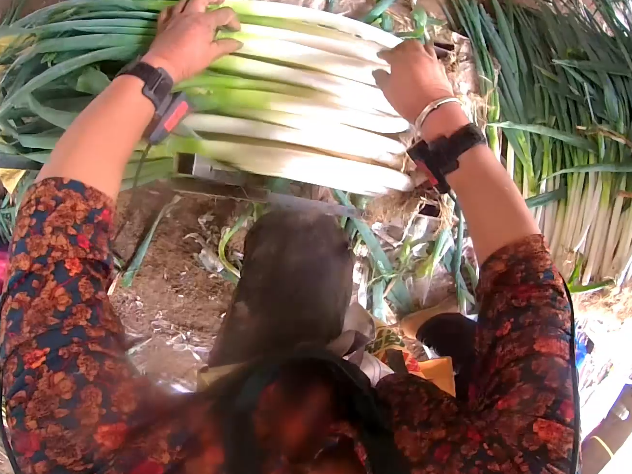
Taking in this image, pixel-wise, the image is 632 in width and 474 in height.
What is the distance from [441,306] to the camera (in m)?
0.756

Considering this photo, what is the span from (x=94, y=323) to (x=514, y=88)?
1005 millimetres

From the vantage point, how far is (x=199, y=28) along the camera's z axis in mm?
249

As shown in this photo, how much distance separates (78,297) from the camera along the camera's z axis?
14.8 centimetres

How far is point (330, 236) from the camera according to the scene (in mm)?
285

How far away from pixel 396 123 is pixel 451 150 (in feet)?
0.501

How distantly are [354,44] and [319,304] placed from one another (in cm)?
35.2

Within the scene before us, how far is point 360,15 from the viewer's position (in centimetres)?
65.1

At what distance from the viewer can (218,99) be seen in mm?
338

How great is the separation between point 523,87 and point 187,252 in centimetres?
107.7

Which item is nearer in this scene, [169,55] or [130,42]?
[169,55]

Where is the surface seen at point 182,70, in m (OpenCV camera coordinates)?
(-0.139, -0.177, 0.255)

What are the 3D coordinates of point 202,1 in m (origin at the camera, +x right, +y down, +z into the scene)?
(-0.134, -0.288, 0.255)

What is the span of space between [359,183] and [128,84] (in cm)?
32.3

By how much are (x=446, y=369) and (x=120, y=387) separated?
54.3 centimetres

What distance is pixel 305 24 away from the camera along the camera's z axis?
0.355m

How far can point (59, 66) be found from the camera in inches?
8.91

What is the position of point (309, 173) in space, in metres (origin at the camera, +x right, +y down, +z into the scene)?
(-0.008, -0.086, 0.401)

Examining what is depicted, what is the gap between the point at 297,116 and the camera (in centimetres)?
37.1
